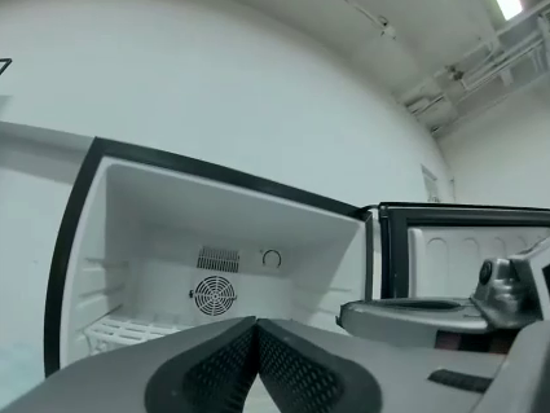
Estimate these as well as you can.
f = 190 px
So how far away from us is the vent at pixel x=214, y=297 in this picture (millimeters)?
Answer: 373 mm, roughly.
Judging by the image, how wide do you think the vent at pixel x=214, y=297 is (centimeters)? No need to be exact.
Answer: Close to 8 cm.
